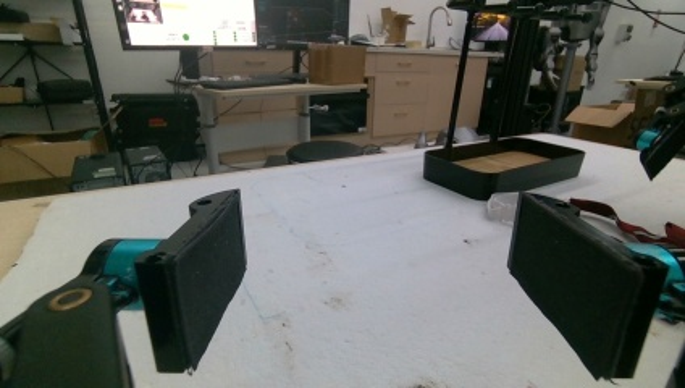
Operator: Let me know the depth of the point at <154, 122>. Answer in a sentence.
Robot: The camera sees the point at <154, 122> at a depth of 227.1 centimetres.
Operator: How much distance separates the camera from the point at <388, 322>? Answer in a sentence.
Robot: By my estimate, the point at <388, 322> is 19.8 centimetres from the camera.
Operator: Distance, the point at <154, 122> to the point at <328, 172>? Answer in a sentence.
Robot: The actual distance between the point at <154, 122> and the point at <328, 172> is close to 222.9 centimetres.
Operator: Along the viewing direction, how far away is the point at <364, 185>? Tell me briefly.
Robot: The scene depth at the point at <364, 185> is 41.0 centimetres.
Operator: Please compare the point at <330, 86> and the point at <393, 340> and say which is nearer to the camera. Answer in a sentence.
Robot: Between the point at <330, 86> and the point at <393, 340>, the lens is nearest to the point at <393, 340>.
